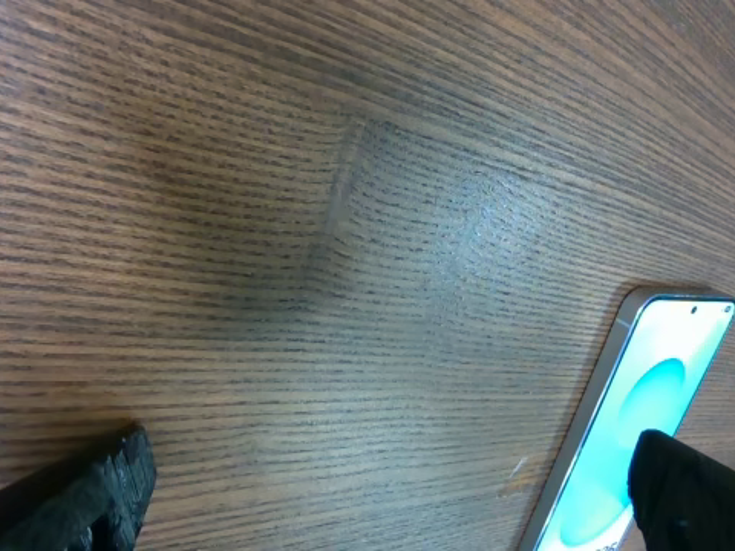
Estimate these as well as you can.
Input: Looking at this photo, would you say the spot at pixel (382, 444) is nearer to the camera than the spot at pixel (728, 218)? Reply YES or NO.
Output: YES
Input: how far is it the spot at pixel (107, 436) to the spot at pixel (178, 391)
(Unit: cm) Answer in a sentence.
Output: That's roughly 1.5 centimetres.
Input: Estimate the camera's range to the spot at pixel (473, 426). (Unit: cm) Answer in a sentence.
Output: The spot at pixel (473, 426) sits about 15.2 centimetres away.
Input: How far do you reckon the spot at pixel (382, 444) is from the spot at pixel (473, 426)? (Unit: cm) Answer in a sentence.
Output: I get 3.4 centimetres.
